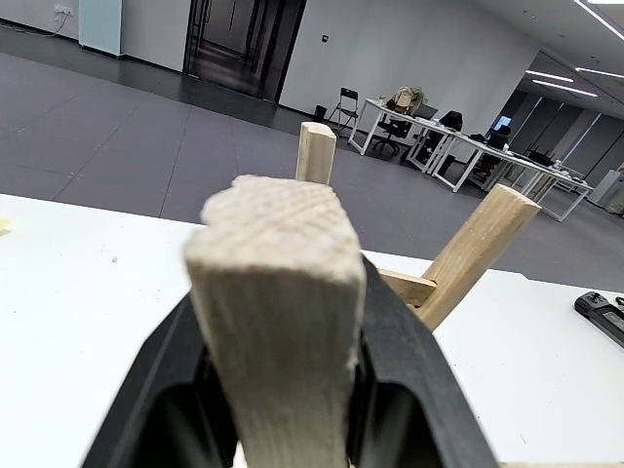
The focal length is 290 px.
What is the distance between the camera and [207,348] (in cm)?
6.0

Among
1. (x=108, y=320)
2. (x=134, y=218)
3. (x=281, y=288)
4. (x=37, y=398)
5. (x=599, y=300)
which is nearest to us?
(x=281, y=288)

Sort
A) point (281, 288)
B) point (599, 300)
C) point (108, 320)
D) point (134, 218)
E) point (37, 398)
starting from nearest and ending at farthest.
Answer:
point (281, 288), point (37, 398), point (108, 320), point (134, 218), point (599, 300)

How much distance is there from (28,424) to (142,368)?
9.44 inches

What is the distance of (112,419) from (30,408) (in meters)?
0.25

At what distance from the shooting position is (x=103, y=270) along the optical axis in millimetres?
335

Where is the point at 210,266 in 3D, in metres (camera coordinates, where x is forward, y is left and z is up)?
(0.048, 0.016, -0.004)

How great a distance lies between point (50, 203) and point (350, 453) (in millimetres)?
491

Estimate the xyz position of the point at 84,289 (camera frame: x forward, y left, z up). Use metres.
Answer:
(0.307, 0.231, -0.047)

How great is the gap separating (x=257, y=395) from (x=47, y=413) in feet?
0.82

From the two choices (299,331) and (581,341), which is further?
(581,341)

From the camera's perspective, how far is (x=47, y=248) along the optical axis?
333 mm

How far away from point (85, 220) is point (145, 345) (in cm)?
42.2

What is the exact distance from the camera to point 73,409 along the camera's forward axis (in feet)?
0.72

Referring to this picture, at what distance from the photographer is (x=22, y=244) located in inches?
12.81

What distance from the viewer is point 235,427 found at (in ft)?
0.22

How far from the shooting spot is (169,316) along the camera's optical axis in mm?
66

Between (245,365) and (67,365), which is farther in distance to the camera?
(67,365)

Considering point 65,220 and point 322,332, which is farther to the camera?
point 65,220

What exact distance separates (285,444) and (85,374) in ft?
0.84

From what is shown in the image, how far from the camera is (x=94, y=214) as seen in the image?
0.41 metres

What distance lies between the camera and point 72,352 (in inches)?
9.97

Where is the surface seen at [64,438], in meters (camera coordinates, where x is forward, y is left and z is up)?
(0.204, 0.169, -0.136)
